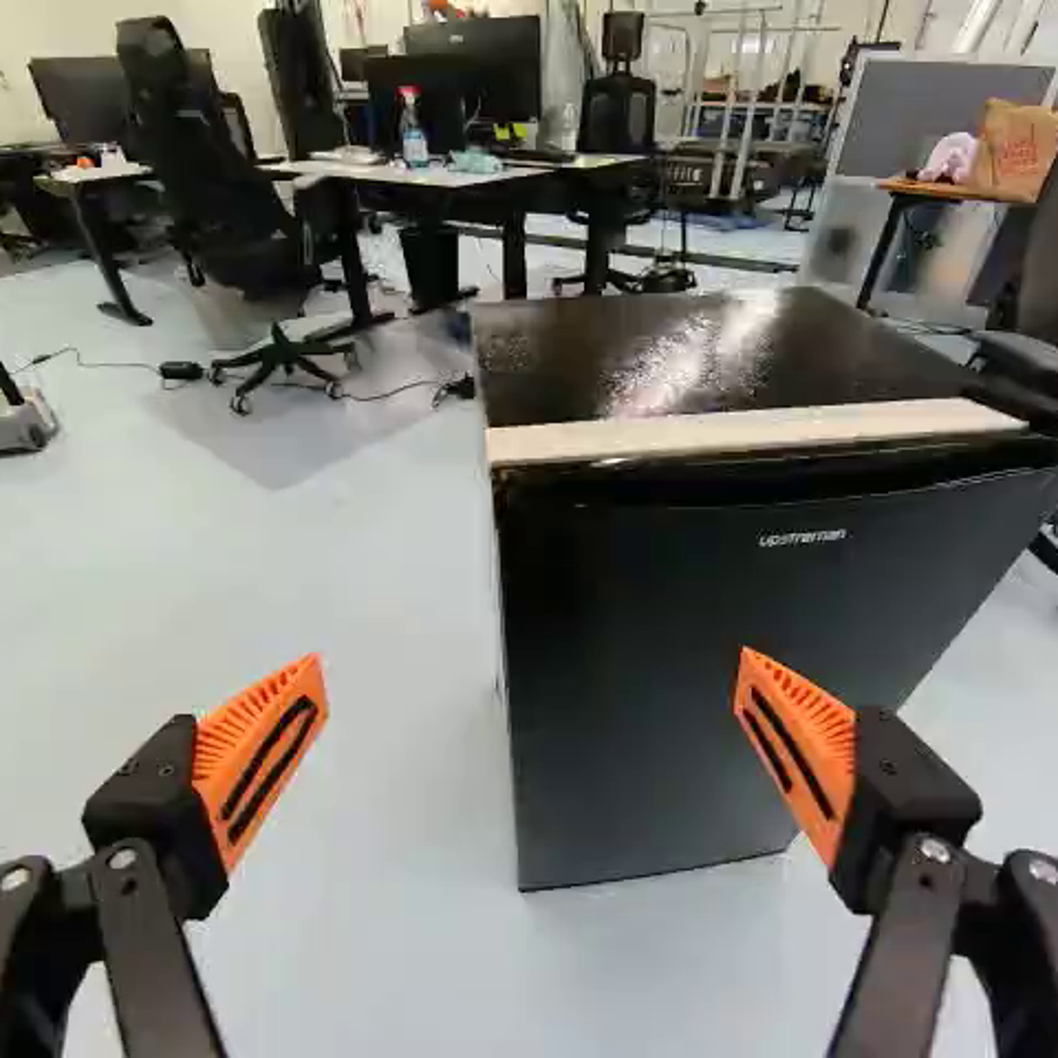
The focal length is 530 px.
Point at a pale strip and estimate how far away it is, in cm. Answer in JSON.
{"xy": [752, 430], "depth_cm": 39.7}
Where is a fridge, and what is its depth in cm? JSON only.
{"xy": [684, 642], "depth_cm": 46.7}
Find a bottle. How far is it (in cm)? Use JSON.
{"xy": [415, 133], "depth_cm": 185.3}
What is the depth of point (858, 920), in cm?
80.3
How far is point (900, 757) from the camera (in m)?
0.12
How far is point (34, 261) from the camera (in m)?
4.53
